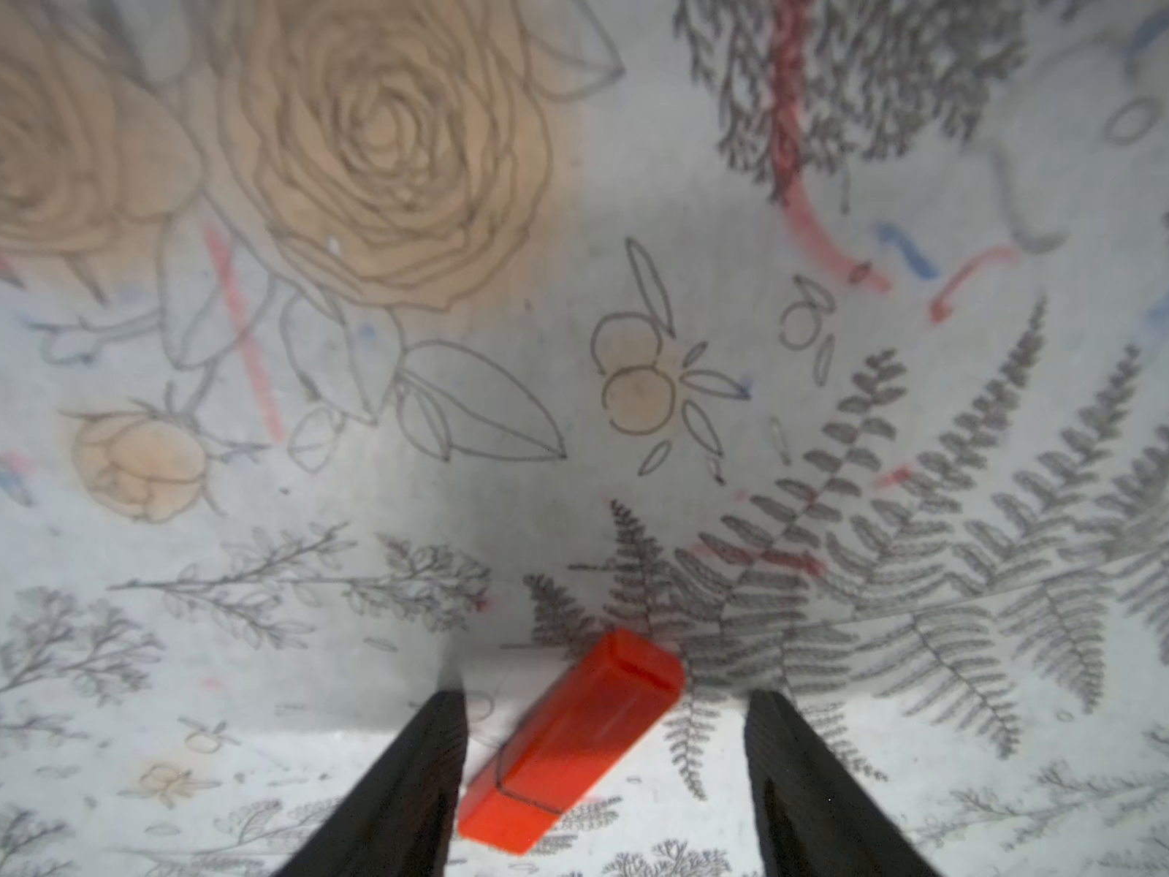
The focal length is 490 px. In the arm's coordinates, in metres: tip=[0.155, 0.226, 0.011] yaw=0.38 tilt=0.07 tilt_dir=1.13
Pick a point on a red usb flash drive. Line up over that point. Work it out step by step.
Red usb flash drive: pixel (610, 699)
Where the gripper would land: (609, 718)
Error right in the image: about 0.001 m
Error up in the image: about 0.009 m
Image right, in the arm's axes = (cos(yaw), sin(yaw)) = (cos(0.38), sin(0.38)) = (0.929, 0.371)
Image up, in the arm's axes = (-sin(yaw), cos(yaw)) = (-0.371, 0.929)
Move = error right * image right + error up * image up = 0.001 * (0.929, 0.371) + 0.009 * (-0.371, 0.929) = (-0.002, 0.009) m
Target = tip + move = (0.155, 0.226) + (-0.002, 0.009) = (0.153, 0.235) m
Length of the move = sqrt((-0.002)^2 + 0.009^2) = 0.009 m
Lined up already (within 0.02 m)? 0.009 < 0.02, so yes
